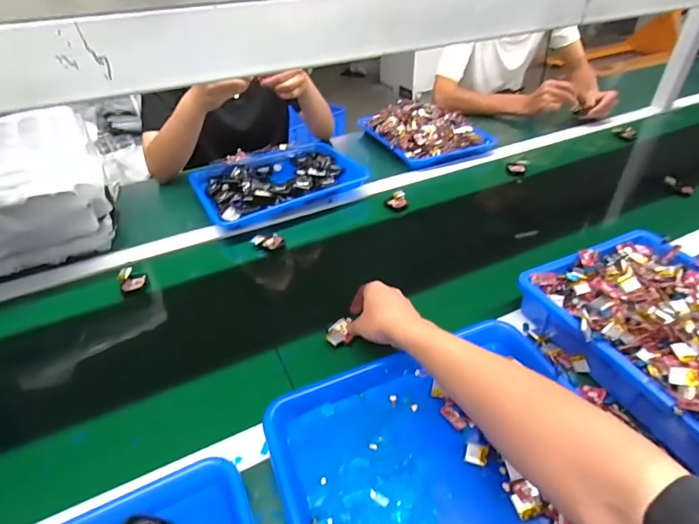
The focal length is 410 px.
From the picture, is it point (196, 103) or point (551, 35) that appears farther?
point (551, 35)

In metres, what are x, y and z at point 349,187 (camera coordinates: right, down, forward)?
(-0.001, -0.150, 0.819)

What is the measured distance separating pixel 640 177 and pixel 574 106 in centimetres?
39.3

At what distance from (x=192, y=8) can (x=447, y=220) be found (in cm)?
150.4

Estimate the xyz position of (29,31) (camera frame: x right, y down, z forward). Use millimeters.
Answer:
(-156, -112, 197)

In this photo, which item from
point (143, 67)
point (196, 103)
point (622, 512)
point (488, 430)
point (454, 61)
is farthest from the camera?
point (454, 61)

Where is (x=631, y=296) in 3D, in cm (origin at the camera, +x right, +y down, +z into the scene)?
(33.7, 4.2, 48.4)

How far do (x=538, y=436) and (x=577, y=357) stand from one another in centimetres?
21.9

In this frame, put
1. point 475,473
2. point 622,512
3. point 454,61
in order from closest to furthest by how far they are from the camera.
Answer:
point 622,512
point 475,473
point 454,61

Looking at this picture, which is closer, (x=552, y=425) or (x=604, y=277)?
(x=552, y=425)

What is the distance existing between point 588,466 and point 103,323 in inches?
31.38

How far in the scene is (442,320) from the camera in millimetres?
1795

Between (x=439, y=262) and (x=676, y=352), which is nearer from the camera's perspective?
(x=676, y=352)

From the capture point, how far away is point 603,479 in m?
0.273

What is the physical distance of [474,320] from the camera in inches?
68.34

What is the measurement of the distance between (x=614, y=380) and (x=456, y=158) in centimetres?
59.7

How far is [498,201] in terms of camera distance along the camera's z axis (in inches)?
58.92

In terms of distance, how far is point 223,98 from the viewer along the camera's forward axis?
2.467 ft

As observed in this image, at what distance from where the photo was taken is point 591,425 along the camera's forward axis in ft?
0.952

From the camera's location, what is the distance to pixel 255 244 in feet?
2.331

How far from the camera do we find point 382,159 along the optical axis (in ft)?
3.357

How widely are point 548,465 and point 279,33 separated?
0.352 meters

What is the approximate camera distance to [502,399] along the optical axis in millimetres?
344
